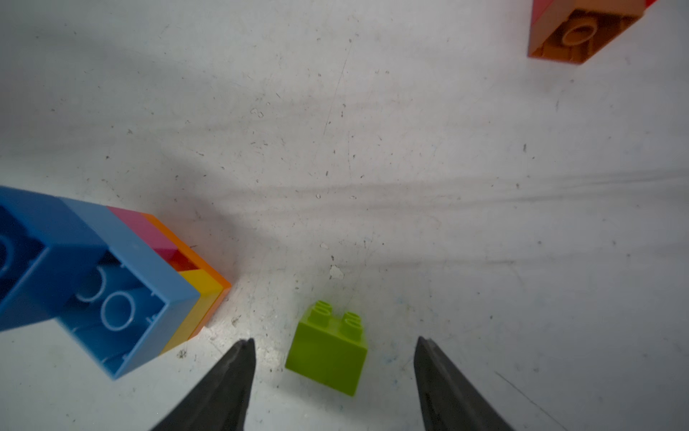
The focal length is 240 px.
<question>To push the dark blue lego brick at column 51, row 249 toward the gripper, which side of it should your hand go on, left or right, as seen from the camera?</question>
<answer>left</answer>
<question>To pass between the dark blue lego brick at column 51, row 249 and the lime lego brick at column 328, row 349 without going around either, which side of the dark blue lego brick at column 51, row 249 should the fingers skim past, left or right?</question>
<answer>right</answer>
